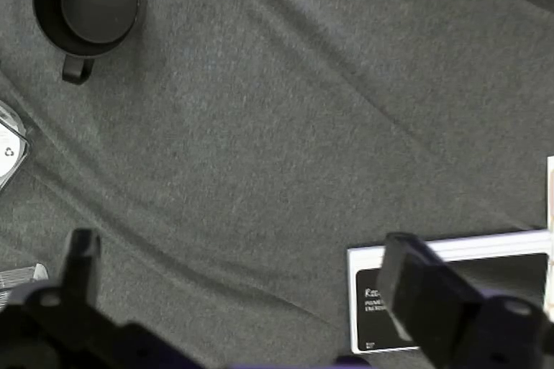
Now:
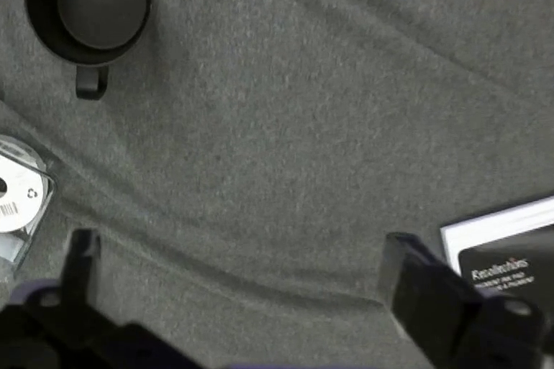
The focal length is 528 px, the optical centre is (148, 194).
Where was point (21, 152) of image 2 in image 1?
[6, 114]
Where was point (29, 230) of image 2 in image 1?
[0, 183]
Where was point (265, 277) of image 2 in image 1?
[196, 263]
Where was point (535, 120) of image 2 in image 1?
[440, 174]
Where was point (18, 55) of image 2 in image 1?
[19, 30]
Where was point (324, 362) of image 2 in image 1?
[232, 345]
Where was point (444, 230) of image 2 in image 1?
[350, 251]
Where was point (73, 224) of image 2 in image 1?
[40, 187]
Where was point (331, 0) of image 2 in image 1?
[292, 40]
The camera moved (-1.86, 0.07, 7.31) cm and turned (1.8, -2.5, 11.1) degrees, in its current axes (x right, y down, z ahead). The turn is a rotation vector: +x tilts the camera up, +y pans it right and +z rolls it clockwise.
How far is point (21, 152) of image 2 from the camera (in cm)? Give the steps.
Same point in image 1: (6, 114)
Lens distortion: small
Corrected for the turn = (6, 114) rotated by (-1.8, 2.5, -11.1) degrees = (20, 158)
Shift in y = 158 − 152 = 6 px, too small to triangulate
Estimated depth ≈ 45.7 cm
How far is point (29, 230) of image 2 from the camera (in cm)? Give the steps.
Same point in image 1: (0, 183)
Lens distortion: small
Corrected for the turn = (0, 183) rotated by (-1.8, 2.5, -11.1) degrees = (27, 226)
Shift in y = 226 − 230 = -4 px, too small to triangulate
Estimated depth ≈ 47.0 cm
